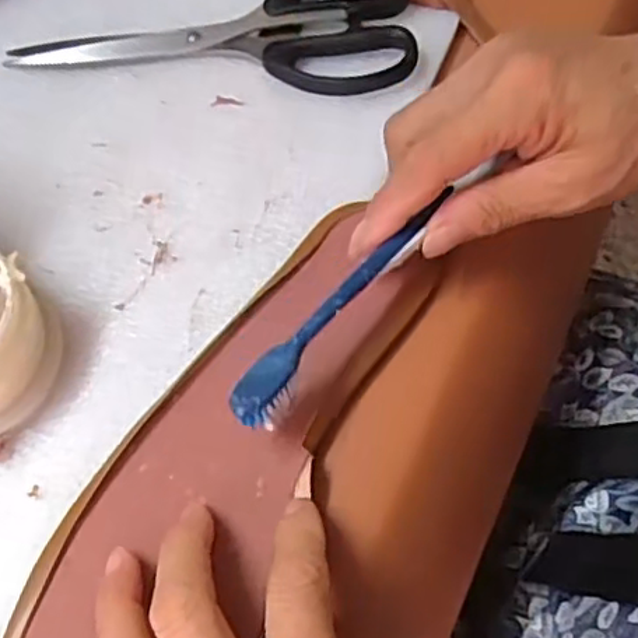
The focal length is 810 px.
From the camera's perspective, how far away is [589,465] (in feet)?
1.44

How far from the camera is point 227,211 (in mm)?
353

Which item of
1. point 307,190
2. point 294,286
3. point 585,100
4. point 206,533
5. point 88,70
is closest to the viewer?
point 206,533

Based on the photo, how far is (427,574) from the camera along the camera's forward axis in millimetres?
325

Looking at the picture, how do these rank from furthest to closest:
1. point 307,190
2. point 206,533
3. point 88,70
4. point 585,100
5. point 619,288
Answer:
point 619,288 > point 88,70 > point 307,190 > point 585,100 > point 206,533

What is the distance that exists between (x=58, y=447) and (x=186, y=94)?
0.611 feet

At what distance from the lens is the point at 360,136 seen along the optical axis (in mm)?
376

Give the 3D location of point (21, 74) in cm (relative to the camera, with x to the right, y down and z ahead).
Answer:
(-15.2, -12.5, 40.0)

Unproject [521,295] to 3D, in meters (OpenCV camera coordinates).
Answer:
(0.085, -0.010, 0.359)

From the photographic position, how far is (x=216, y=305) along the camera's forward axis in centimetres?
32.9

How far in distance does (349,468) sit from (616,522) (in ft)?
0.59

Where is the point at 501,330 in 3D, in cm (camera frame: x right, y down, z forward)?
(7.6, 0.5, 35.6)

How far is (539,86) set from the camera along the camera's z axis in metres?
0.29

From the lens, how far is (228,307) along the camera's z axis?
1.078ft

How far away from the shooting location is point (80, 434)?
11.83 inches

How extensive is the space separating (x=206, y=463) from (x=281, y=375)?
4.7 cm

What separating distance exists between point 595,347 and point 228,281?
0.750 ft

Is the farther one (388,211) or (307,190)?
(307,190)

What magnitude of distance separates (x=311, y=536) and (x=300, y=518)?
0.042 ft

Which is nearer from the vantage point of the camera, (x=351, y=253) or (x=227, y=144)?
(x=351, y=253)

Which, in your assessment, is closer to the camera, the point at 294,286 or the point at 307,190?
the point at 294,286

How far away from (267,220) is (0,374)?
13.1cm

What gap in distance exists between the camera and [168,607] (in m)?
0.23
